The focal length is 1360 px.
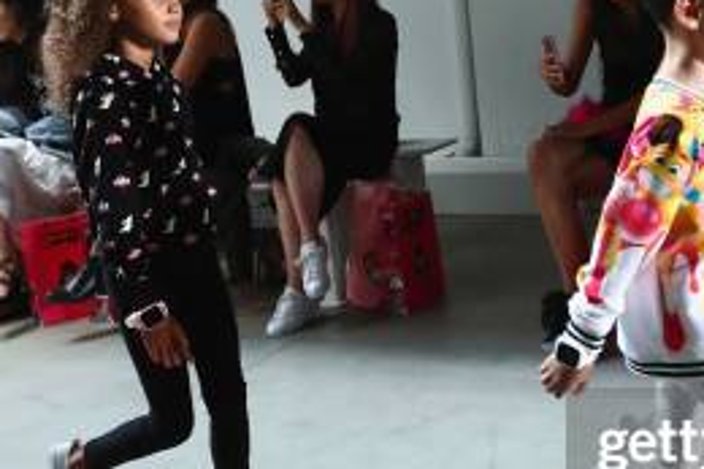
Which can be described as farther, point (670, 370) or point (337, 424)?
point (337, 424)

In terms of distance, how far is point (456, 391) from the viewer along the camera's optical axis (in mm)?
3779

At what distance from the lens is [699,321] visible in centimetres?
209

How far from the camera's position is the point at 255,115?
7.08 metres

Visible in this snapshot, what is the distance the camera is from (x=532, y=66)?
5.84 m

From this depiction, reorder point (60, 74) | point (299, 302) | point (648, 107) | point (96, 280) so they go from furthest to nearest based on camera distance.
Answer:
point (299, 302) > point (96, 280) > point (60, 74) > point (648, 107)

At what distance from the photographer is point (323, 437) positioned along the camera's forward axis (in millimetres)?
3590

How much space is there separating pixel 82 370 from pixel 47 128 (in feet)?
3.55

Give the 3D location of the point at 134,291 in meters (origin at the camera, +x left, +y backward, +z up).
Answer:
(0.40, -2.49, -0.10)

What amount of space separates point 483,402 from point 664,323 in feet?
5.21

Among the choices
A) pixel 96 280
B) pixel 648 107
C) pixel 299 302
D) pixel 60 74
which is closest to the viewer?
pixel 648 107

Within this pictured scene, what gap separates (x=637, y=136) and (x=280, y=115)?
16.3 ft

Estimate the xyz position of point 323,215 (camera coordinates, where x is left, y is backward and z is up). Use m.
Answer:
(0.10, -4.75, 0.07)

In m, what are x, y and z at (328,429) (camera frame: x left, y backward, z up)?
(0.06, -3.64, -0.52)

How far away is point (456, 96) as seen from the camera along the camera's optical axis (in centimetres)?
625

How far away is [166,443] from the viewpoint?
9.05ft

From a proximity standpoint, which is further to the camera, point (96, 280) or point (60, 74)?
point (96, 280)

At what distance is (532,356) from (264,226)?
62.2 inches

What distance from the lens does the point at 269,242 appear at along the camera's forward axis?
5184 mm

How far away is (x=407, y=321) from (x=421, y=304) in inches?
4.9

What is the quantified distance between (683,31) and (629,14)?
75.2 inches

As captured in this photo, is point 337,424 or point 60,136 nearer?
point 337,424

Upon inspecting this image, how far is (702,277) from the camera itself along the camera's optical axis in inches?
82.5
